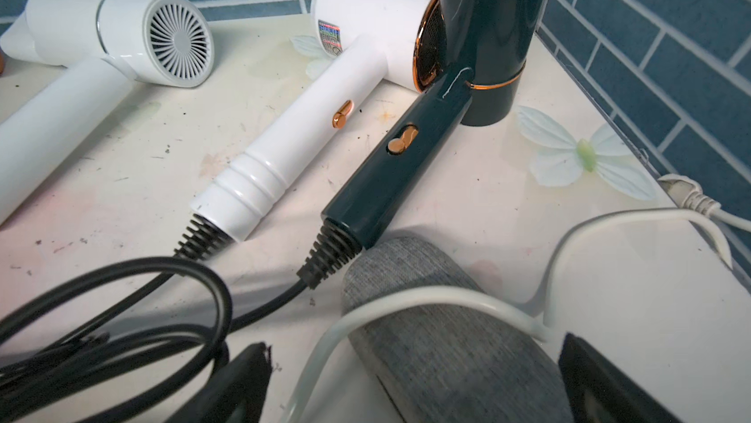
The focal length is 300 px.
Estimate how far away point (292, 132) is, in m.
0.192
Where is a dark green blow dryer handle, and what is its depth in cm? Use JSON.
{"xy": [371, 196], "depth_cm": 15.1}
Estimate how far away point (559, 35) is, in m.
0.408
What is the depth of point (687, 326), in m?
0.158
